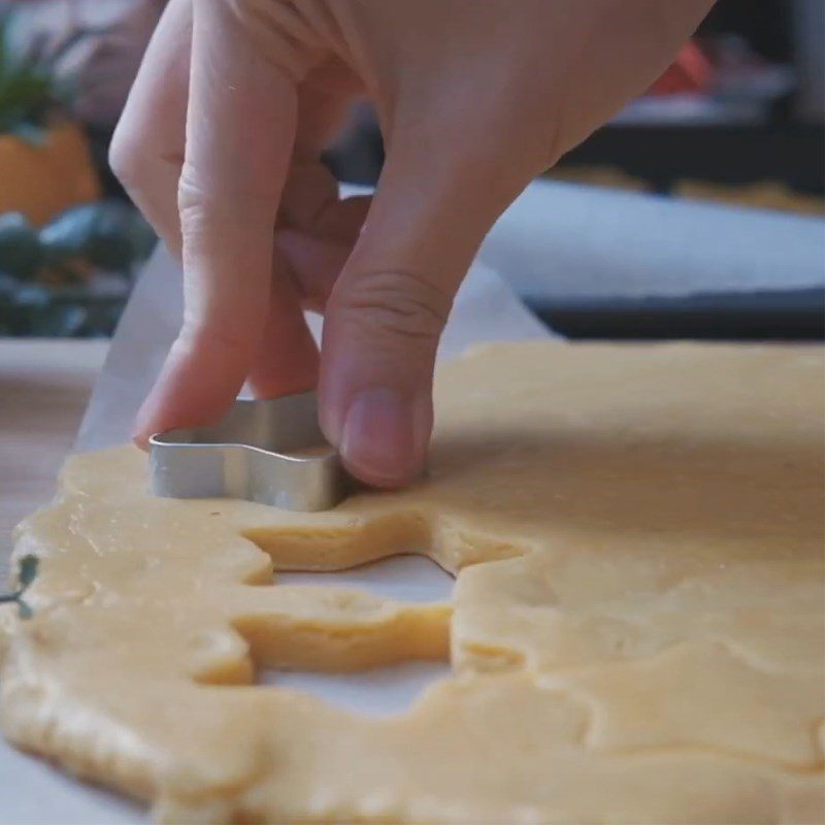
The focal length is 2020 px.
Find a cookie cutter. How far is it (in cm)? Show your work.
Position in the image: (252, 458)
Opposite edges: (151, 458), (336, 456)
Span in the image = sqrt((336 - 151)**2 + (458 - 456)**2) = 185 px
Real span ~ 3.3 cm
Depth = focal length * real span / span in the image = 2020 * 3.3 / 185 = 36.0 cm
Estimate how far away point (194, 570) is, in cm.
33.0
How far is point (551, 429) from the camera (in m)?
0.40
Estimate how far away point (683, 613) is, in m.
0.32
